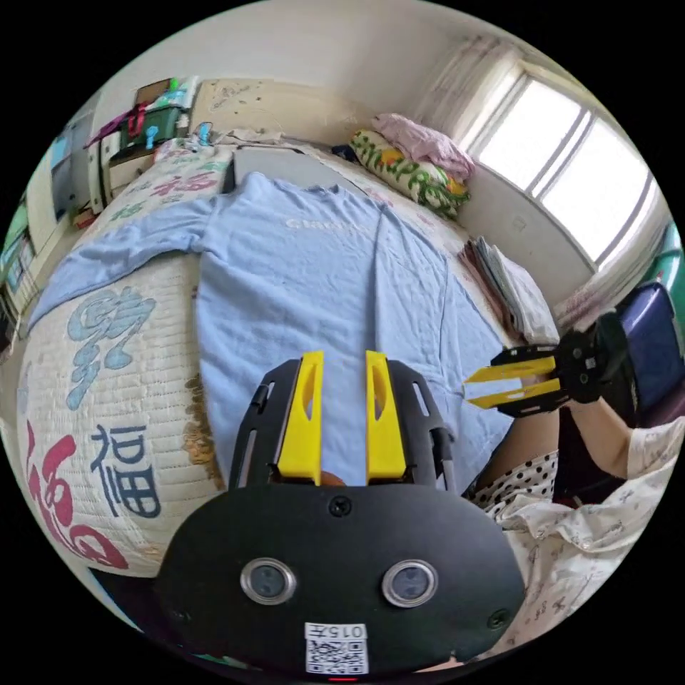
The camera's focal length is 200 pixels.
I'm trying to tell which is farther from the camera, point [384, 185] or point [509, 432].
point [384, 185]
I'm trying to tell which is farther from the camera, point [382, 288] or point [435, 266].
point [435, 266]
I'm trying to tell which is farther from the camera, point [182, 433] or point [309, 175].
point [309, 175]
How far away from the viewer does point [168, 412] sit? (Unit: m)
approx. 0.175 m
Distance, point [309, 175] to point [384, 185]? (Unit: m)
approx. 0.843 m
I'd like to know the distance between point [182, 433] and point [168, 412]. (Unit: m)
approx. 0.031 m
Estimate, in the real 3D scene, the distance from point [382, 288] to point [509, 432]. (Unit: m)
approx. 0.424 m
